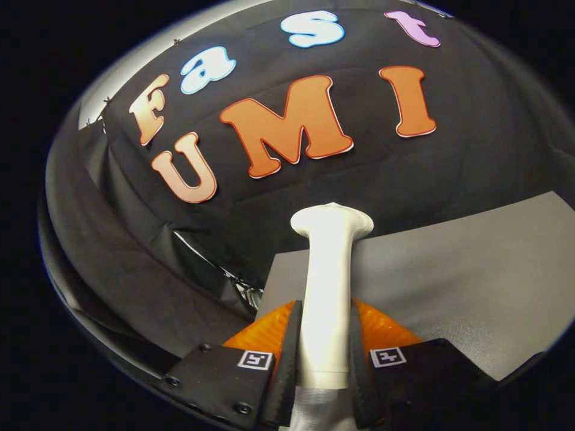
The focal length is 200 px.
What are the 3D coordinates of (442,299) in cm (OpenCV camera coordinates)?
(16.9, 10.9, 14.9)

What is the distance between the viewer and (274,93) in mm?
512

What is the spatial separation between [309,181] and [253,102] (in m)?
0.383

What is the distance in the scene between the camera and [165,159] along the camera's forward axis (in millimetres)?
720

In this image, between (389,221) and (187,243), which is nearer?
(389,221)

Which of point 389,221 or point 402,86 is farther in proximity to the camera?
point 389,221

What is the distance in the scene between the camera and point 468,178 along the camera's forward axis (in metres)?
0.550

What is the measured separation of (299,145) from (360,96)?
278 millimetres

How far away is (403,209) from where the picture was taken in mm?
702

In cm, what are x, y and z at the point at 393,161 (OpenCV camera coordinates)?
(36.5, -22.5, 59.9)

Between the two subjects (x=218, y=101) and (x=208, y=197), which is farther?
(x=208, y=197)

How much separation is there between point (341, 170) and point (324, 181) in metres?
0.077

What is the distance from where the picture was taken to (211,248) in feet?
3.452

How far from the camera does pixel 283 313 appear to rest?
119 millimetres

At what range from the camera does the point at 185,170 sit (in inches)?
29.23

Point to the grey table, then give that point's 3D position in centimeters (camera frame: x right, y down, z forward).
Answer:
[473,275], at (22.2, 8.3, 14.6)

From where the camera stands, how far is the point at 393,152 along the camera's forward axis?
57.6cm
